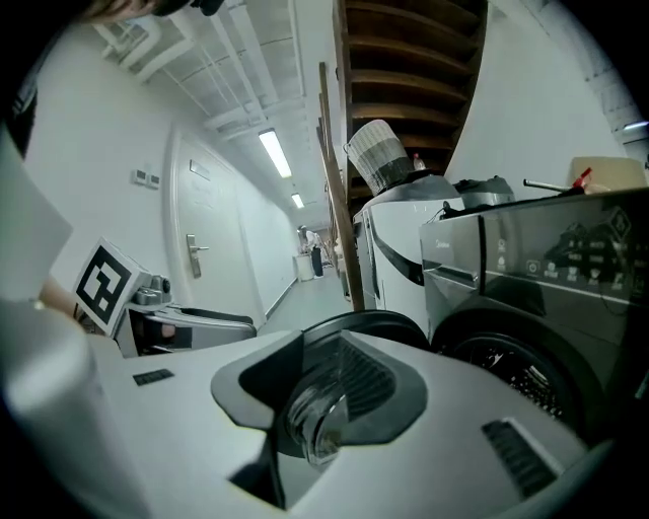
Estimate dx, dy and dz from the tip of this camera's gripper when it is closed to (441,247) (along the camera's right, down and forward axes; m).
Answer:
(0.262, -0.074, 0.180)

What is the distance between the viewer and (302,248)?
4507mm

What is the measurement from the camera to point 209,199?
4.012 feet

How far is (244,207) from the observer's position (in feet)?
6.415

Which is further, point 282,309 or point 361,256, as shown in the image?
point 282,309

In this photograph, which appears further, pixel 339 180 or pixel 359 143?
pixel 339 180

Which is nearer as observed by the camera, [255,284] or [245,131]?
[245,131]

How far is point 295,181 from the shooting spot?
11.132ft

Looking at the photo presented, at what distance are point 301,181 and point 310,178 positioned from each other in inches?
9.31

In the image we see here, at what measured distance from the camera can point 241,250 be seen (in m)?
1.726

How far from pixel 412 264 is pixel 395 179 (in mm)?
512

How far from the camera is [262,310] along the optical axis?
6.362 feet

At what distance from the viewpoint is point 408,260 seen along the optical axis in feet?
2.121

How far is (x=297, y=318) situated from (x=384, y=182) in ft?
5.992

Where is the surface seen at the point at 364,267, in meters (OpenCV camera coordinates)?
(0.286, 0.069, 1.075)

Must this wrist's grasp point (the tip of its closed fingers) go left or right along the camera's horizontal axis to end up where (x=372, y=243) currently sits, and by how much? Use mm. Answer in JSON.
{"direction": "right", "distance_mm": 289}

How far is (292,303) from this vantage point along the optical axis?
2567mm

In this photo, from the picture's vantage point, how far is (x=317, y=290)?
121.44 inches

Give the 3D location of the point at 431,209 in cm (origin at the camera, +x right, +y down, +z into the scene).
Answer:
(48.1, -21.8, 59.1)

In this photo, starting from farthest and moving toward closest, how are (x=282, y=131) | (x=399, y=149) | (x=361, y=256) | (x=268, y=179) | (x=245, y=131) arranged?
(x=268, y=179), (x=282, y=131), (x=245, y=131), (x=361, y=256), (x=399, y=149)

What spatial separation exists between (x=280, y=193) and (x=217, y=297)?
331.4 centimetres

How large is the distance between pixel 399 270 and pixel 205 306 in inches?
54.09

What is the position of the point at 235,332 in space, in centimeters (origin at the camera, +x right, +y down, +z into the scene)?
(-8.4, 7.2, 12.4)

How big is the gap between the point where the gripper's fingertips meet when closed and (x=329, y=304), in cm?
223.9

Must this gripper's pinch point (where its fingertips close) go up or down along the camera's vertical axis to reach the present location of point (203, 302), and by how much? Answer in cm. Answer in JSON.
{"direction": "down", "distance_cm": 30.0}

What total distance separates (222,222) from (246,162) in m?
1.416

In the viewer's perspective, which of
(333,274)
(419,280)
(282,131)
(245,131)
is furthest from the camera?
(333,274)
